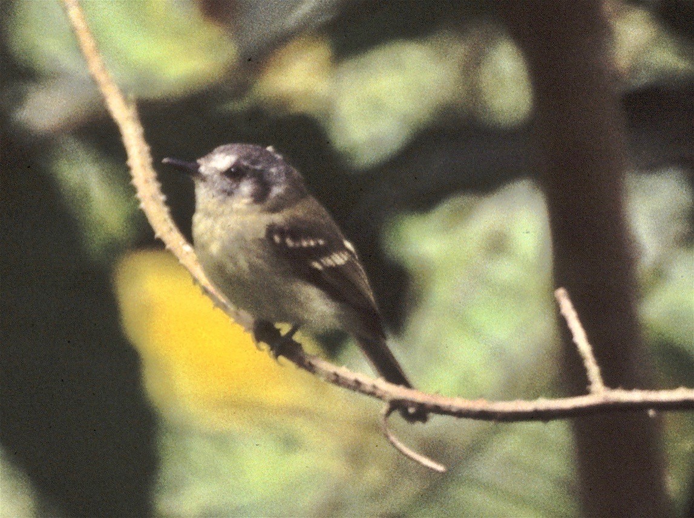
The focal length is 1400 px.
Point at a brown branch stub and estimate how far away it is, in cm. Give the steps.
Location: (581, 342)
Edge pixels: (558, 288), (600, 391)
Size in the image = sqrt((600 - 558)^2 + (391 - 288)^2) = 111 px
Actual size: about 2.8 cm
Distance = focal length * actual size / size in the image = 1400 * 2.8 / 111 = 35.3 cm
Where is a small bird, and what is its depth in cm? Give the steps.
Location: (283, 252)
Edge pixels: (173, 158), (425, 420)
Size in the image = sqrt((425 - 173)^2 + (420 - 158)^2) = 364 px
Actual size: about 11.4 cm
Distance = focal length * actual size / size in the image = 1400 * 11.4 / 364 = 43.8 cm
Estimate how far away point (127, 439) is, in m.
0.439
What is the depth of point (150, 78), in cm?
44.7
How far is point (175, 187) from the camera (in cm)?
45.4
